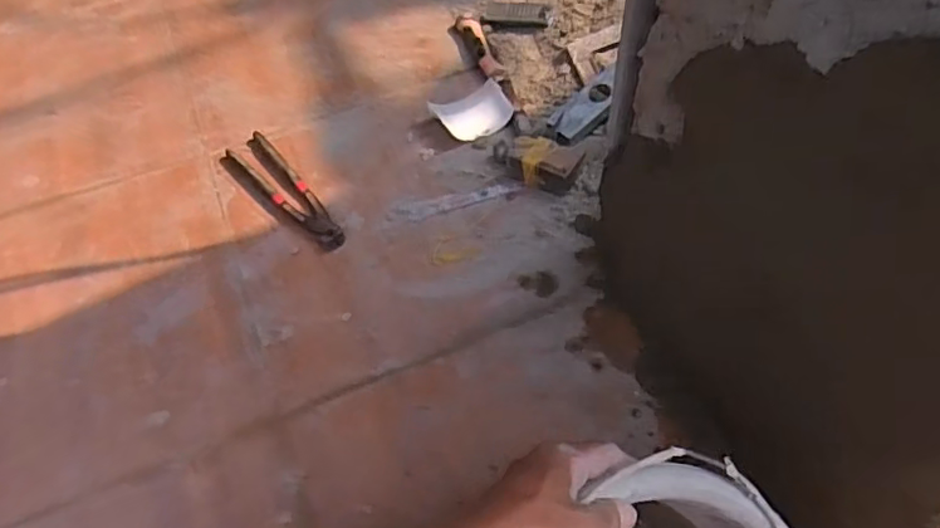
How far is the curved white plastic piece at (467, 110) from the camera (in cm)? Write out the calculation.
Edges: (442, 124), (508, 99)
Actual size ≈ 9.0 cm
Size in pixels = √((508 - 442)² + (124 - 99)²) = 71 px
Focal length ≈ 710 px
Distance = focal length × actual size / size in pixels = 710 × 9.0 / 71 = 90.0 cm
